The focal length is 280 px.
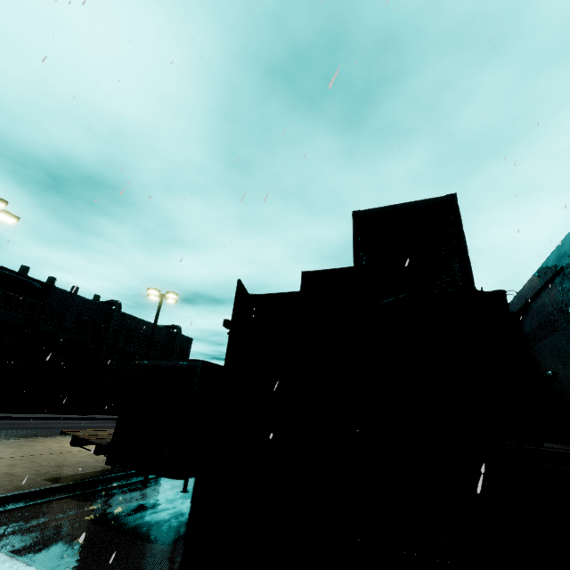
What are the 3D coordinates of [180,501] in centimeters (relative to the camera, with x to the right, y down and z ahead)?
(-339, 702, 923)

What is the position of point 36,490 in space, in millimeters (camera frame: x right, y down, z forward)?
(-7262, 6010, 8344)

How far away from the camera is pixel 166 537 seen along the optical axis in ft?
22.2

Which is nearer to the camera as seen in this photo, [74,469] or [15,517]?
[15,517]

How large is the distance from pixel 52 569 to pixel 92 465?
26.2ft

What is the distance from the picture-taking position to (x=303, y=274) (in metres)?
11.4

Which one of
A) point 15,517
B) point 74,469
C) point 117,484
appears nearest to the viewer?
point 15,517

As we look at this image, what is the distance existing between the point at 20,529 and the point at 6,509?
4.68ft

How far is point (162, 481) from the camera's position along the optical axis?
37.3 ft

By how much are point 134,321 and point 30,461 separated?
38674 mm

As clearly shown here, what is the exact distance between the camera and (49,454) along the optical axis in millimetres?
13117

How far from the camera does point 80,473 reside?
34.4 feet

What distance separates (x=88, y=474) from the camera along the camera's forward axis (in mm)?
10469

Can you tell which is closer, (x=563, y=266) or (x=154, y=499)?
(x=154, y=499)

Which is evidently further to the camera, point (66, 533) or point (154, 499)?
point (154, 499)

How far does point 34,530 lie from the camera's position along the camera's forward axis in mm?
6570

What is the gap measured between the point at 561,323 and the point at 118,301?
48.9 metres

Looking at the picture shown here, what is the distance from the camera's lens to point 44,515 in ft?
24.3

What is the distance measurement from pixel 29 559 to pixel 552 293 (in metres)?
21.7

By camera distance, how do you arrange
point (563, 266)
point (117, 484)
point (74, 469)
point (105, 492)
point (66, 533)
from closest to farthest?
point (66, 533), point (105, 492), point (117, 484), point (74, 469), point (563, 266)

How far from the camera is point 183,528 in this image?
7.31m

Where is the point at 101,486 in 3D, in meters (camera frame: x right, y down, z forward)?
(-6.32, 6.97, 9.84)

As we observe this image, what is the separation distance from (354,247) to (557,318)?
14.4 metres
